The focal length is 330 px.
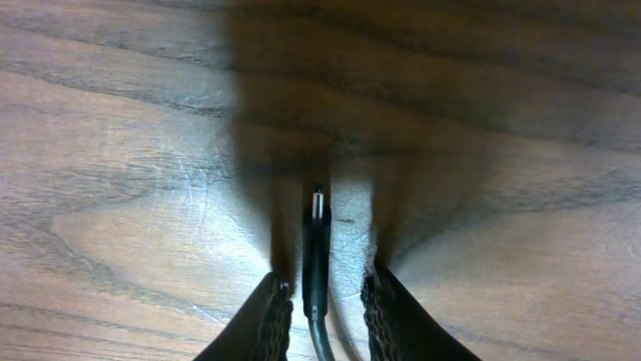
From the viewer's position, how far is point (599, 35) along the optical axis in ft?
0.194

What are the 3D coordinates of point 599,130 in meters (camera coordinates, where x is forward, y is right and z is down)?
(0.068, 0.060, -0.010)

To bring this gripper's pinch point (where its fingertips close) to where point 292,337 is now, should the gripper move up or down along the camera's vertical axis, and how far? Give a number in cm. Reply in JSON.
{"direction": "down", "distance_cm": 1.9}

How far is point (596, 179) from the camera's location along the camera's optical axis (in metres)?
0.074

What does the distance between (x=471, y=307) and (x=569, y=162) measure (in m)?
0.051

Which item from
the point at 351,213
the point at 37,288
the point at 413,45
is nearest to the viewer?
the point at 413,45

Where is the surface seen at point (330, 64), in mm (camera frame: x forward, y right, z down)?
(65, 2, -23)

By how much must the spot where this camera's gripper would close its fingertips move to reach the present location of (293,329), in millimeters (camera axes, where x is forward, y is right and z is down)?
(14, -8, 15)

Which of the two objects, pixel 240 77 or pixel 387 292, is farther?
pixel 387 292

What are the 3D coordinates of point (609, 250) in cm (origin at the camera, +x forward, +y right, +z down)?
(8.4, 7.6, 1.9)

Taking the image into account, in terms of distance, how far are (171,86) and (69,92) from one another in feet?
0.077

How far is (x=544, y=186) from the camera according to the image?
7.6cm

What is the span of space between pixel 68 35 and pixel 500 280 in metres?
0.120

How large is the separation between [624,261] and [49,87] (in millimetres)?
147

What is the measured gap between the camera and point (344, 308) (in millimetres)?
102

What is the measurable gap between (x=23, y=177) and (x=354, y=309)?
0.098m

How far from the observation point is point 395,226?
0.276 ft

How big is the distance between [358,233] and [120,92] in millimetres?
65

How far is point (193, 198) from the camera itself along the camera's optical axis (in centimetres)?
8.3

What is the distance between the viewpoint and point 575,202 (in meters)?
0.077

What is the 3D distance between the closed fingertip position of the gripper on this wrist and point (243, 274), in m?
0.023

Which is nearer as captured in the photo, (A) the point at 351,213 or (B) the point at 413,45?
(B) the point at 413,45

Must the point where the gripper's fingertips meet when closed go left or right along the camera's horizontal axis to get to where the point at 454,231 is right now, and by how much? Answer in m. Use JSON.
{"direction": "right", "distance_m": 0.036}

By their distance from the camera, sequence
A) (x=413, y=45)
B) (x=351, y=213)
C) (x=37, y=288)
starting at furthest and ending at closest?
(x=37, y=288) > (x=351, y=213) > (x=413, y=45)

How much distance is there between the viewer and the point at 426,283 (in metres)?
0.094

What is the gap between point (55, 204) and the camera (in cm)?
8.7
